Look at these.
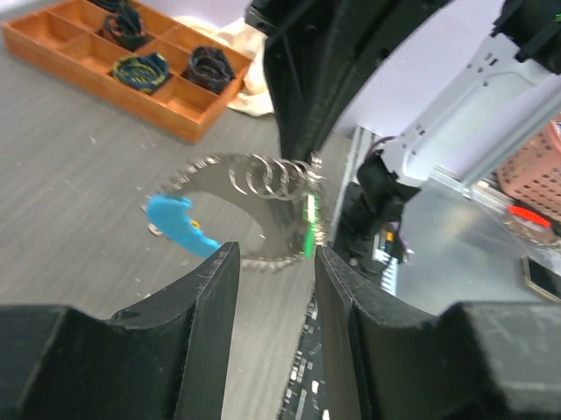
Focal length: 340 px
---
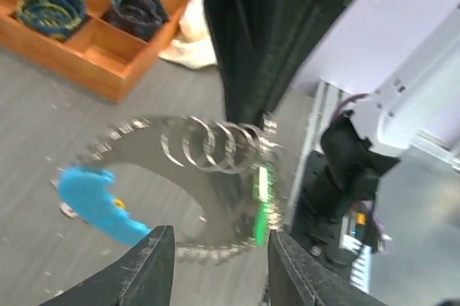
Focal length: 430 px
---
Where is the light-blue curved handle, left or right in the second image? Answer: left
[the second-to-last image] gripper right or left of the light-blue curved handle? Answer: right
